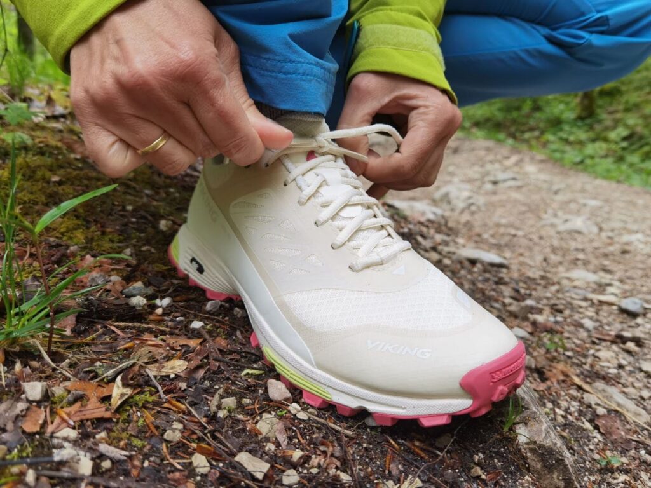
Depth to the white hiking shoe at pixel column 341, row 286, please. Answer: Around 372 millimetres.
